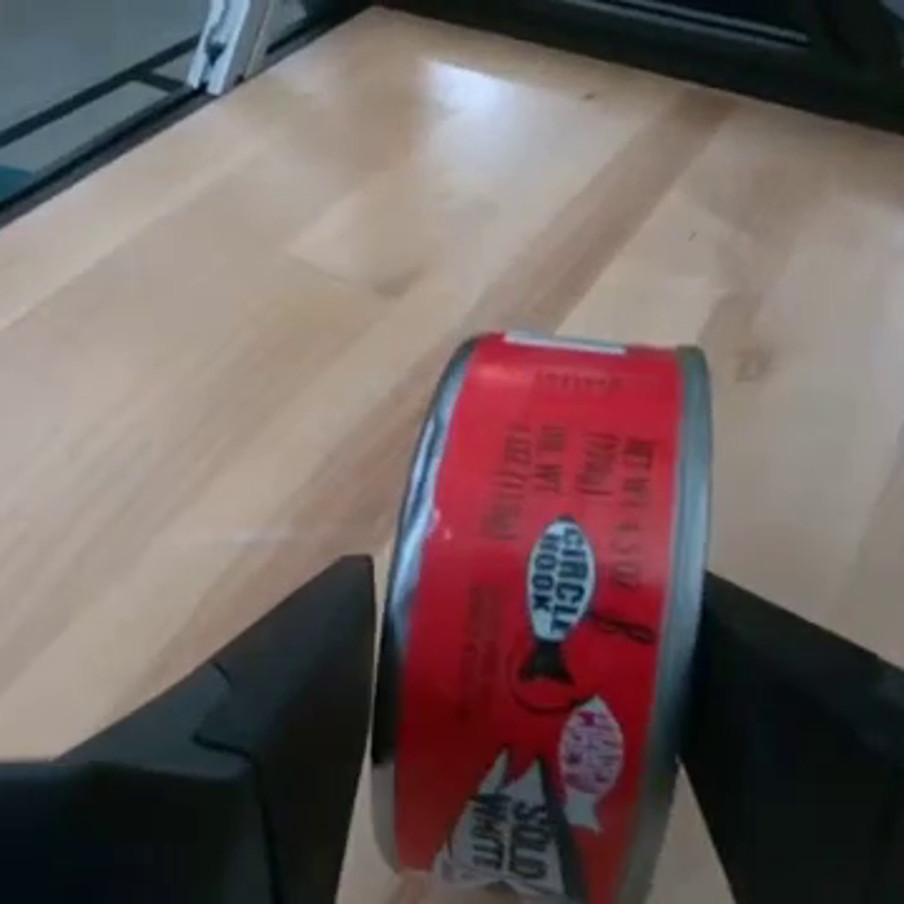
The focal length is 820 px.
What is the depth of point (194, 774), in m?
0.054
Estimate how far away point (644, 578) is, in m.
0.088
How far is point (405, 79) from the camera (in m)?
0.353
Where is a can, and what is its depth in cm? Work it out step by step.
Pixel: (543, 603)
Edge pixels: (388, 596), (695, 631)
Size in the image = √((695 - 388)² + (631 - 596)²) = 309 px
Physical size ≈ 3.4 cm
Depth = focal length · physical size / size in the image = 820 · 3.4 / 309 = 9.0 cm
